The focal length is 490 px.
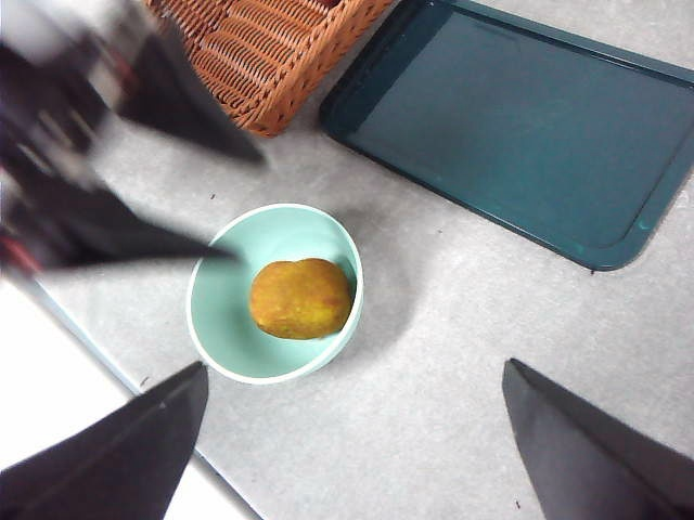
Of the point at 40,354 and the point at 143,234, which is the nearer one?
the point at 143,234

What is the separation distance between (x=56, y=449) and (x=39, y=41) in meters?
0.152

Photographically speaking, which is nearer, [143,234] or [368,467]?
[143,234]

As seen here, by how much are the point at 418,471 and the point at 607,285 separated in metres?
0.168

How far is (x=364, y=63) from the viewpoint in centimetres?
42.6

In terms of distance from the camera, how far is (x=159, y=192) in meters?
0.437

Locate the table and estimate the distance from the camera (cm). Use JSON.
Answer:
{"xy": [455, 358], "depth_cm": 32.2}

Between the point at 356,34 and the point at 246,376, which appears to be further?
the point at 356,34

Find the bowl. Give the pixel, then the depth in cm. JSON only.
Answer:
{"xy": [217, 325], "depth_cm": 31.9}

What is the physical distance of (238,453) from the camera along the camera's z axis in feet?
1.102

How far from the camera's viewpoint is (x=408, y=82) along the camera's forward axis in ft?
1.338

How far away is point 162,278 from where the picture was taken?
1.321ft

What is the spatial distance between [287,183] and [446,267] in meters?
0.151

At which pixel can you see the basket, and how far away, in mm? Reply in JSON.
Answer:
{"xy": [260, 53], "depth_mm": 452}

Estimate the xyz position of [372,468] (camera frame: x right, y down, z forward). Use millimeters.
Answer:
(11, 133, 311)

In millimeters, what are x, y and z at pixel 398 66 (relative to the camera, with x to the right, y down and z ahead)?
(36, -163, 417)

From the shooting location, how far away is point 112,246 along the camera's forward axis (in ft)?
0.612

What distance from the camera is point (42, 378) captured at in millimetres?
396

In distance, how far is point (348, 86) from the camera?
0.421m

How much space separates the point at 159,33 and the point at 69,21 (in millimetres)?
39
